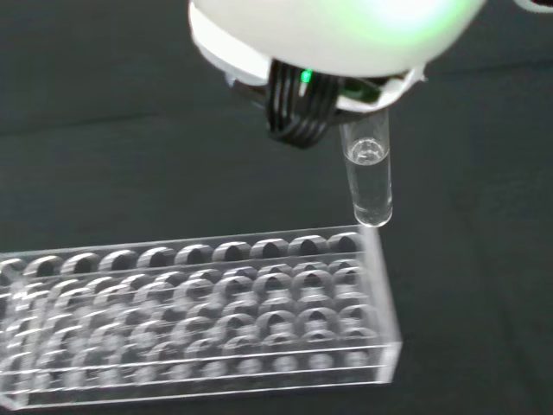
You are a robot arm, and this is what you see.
Of the surface at (240, 358) and the surface at (294, 197), which has the smaller depth?
the surface at (240, 358)
Could you estimate how much farther the surface at (31, 198) is from the camera than the surface at (288, 386)?
~4.1 inches
Is the surface at (472, 105) less than 8.2 inches out from the lens?
no
How far off is the surface at (456, 226) from whoever took this picture?
~16.4 inches
Checking: how far is the surface at (517, 349) from my camera right now?
~14.1 inches
